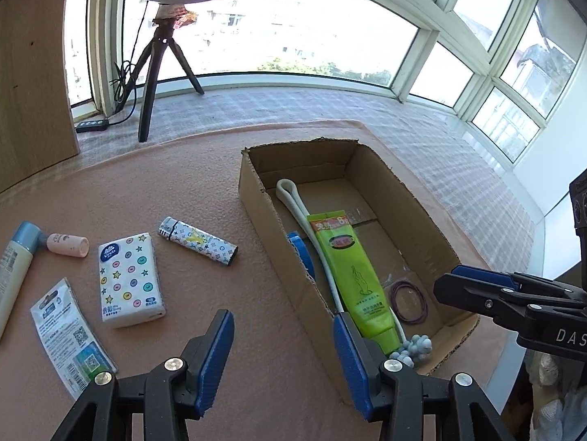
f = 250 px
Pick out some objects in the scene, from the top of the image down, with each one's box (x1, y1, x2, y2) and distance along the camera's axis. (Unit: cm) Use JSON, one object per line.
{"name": "cardboard box", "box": [239, 138, 488, 403], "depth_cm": 28.3}
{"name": "white cable", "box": [276, 179, 344, 313], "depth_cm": 28.9}
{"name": "green tube", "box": [307, 211, 401, 355], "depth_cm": 22.3}
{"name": "patterned lighter", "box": [158, 217, 238, 265], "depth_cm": 23.2}
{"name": "blue round object", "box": [288, 232, 315, 279], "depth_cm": 20.6}
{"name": "small white cube", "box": [98, 233, 166, 328], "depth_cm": 17.0}

